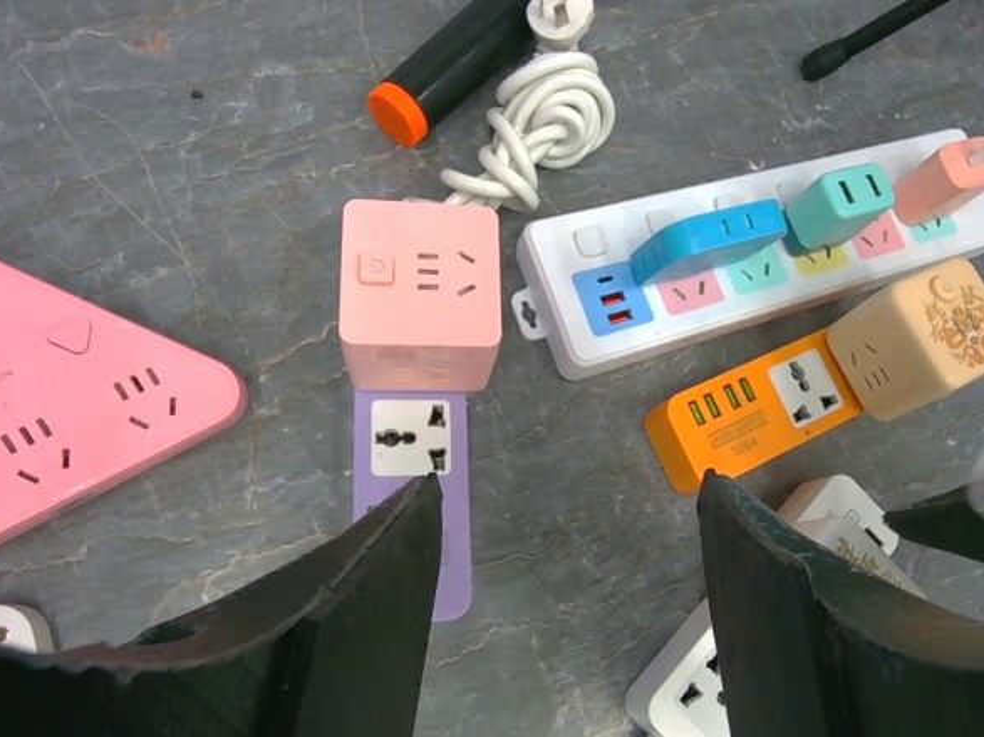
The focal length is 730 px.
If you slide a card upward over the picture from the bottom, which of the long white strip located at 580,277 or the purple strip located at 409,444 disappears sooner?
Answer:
the purple strip
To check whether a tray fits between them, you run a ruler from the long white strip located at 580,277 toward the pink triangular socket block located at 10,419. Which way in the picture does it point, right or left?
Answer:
left
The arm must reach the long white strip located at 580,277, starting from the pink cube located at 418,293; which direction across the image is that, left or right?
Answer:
right
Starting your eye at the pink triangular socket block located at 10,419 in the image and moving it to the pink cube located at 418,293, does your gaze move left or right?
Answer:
right
